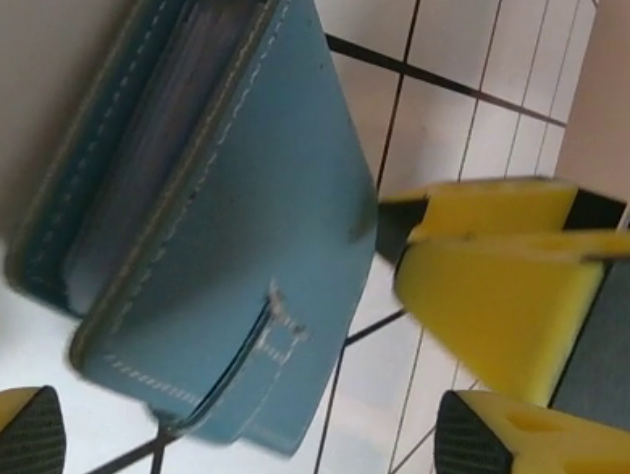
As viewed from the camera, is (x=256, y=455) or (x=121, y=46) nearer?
(x=121, y=46)

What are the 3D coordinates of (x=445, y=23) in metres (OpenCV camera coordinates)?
(0.048, -0.080, 0.241)

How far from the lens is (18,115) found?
9.1cm

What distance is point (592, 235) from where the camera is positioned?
0.487ft

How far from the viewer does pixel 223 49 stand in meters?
0.10

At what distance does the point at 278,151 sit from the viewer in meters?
0.11

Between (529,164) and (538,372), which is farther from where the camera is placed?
(529,164)

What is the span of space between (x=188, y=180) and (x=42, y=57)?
31 mm

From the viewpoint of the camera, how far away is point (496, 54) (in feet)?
1.02

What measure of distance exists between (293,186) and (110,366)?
47 millimetres

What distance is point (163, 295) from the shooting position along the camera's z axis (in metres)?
0.09

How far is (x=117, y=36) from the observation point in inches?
4.06

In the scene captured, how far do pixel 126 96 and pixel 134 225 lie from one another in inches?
0.83

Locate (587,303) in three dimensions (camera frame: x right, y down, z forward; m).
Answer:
(0.050, 0.012, 0.125)

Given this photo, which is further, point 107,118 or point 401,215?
point 401,215

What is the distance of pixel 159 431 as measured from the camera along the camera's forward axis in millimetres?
148

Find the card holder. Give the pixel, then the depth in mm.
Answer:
(210, 151), 90 mm

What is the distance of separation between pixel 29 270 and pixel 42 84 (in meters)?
0.03
